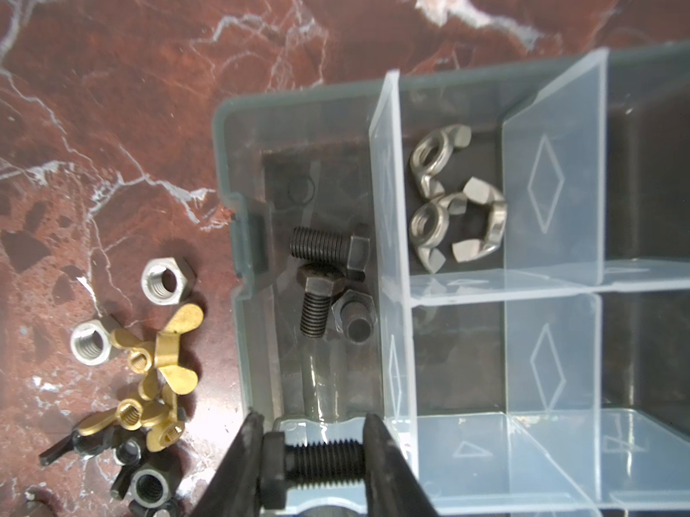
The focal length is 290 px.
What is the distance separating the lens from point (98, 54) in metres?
0.147

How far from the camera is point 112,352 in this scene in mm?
150

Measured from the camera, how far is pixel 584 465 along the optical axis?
0.385ft

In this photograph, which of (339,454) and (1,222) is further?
(1,222)

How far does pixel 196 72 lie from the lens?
151 millimetres

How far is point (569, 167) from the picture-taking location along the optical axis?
0.116 meters

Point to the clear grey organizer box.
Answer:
(239, 250)

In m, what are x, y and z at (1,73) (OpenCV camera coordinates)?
(-0.197, -0.100, 0.145)

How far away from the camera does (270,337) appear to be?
6.36 inches

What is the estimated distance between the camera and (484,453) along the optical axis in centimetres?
13.8

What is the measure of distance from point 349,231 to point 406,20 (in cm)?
10.4

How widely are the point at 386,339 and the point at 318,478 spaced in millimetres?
74

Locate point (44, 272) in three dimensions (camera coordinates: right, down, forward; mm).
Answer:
(-180, 8, 154)

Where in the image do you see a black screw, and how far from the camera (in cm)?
(323, 464), 8.5 cm

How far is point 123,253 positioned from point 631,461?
0.847ft

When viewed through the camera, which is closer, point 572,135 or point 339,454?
point 339,454

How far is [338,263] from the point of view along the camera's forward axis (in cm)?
14.3

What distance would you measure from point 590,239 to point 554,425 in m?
0.074

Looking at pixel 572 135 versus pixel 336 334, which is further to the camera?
pixel 336 334
